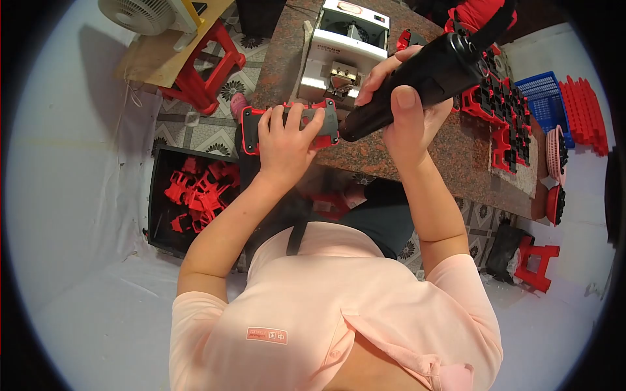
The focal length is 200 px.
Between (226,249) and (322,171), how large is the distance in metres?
0.82

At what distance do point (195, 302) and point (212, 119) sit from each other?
106.8 cm

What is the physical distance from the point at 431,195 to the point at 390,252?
332 mm

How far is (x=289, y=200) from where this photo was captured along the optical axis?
1.669 ft

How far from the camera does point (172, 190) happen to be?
0.77 metres

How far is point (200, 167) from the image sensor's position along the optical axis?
0.88 metres

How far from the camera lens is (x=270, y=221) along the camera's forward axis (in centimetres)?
45.8

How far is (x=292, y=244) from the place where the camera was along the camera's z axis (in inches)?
14.42

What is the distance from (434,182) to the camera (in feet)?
0.70

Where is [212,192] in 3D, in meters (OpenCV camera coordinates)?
(-0.466, -0.014, 0.828)

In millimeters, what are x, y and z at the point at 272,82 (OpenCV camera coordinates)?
(-90, -240, 369)

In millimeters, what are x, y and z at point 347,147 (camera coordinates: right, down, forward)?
(67, -100, 405)

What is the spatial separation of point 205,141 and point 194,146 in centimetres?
7.7

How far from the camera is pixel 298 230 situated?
40.3 centimetres

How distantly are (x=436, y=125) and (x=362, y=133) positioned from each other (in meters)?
0.10

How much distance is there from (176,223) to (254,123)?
817mm

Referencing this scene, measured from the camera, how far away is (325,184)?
109.3cm

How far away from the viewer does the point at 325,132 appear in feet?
1.02
